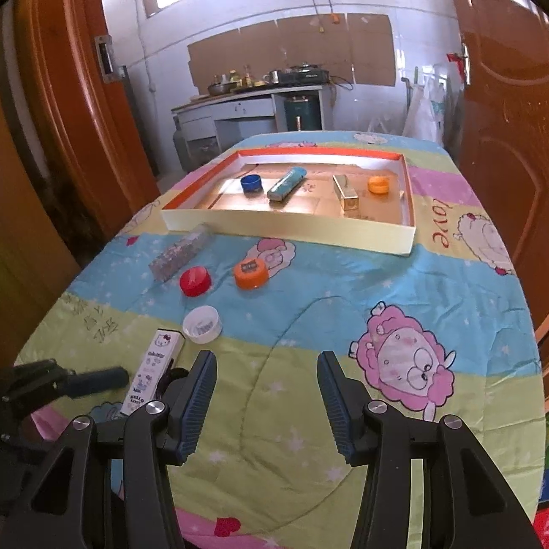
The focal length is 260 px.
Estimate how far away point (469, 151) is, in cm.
68.1
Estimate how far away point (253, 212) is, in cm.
25.9
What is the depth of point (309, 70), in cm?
122.0
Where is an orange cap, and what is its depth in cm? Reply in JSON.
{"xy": [251, 273], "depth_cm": 22.5}
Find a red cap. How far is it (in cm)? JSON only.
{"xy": [194, 281], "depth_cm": 23.3}
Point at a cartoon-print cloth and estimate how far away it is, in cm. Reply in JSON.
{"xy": [434, 328], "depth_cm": 16.7}
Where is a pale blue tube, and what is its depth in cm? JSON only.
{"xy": [291, 180], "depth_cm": 33.8}
